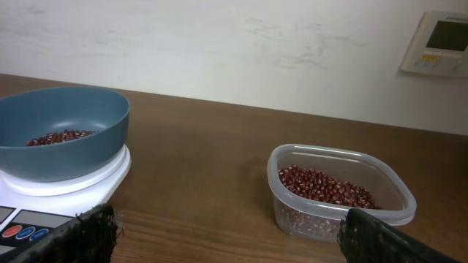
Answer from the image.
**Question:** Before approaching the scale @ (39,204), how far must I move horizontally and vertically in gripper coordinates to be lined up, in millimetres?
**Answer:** Left: 219 millimetres, down: 116 millimetres.

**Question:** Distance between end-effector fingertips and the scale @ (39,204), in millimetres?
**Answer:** 282 millimetres.

